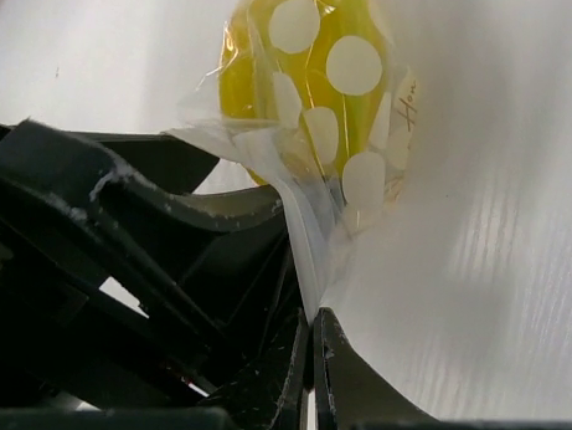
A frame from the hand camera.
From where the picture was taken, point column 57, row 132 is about 76 millimetres away.
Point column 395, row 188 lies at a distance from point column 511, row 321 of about 68 millimetres.
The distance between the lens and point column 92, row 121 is 307 millimetres.
